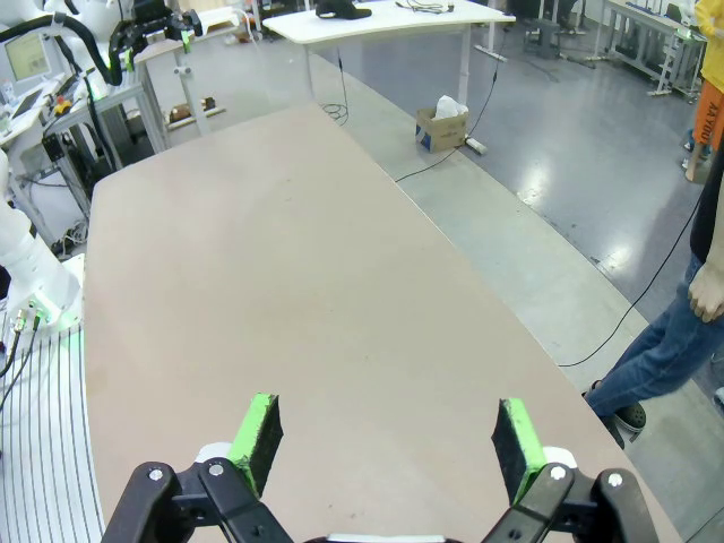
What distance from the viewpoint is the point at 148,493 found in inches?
3.15

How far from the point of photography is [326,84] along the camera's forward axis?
324.1 centimetres

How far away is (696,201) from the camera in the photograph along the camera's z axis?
208.1cm

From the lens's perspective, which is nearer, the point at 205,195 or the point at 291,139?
the point at 205,195

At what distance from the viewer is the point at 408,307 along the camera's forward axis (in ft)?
1.810

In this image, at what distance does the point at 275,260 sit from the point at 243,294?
7.7 centimetres

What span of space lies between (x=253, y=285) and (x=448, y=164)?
2.019m

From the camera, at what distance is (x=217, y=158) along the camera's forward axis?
83.8cm

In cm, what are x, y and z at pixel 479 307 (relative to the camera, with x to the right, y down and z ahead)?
(16.2, 2.3, 54.2)

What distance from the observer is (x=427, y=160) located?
7.808 ft

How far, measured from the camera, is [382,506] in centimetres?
38.9

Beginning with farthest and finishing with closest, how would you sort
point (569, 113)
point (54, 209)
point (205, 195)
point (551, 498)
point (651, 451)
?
1. point (569, 113)
2. point (54, 209)
3. point (651, 451)
4. point (205, 195)
5. point (551, 498)

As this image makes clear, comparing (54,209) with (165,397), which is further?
(54,209)

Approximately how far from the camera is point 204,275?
0.617m

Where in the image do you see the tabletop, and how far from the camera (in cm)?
[306, 282], 59.2 cm

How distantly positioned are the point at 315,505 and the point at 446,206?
189.5cm

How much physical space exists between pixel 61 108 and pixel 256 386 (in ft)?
7.182

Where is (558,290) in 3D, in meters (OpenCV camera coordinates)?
(0.900, -0.001, 1.704)
